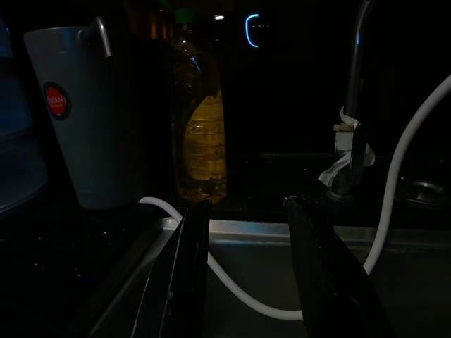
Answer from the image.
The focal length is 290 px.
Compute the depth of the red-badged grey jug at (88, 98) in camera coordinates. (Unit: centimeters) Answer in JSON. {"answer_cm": 36.5}
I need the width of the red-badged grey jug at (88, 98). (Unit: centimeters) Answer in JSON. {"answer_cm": 11.0}
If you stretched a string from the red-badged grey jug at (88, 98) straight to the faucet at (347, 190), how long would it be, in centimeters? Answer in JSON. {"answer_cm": 37.0}
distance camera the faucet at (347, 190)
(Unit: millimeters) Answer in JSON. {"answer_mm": 404}
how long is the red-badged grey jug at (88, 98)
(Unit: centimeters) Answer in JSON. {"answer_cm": 24.2}
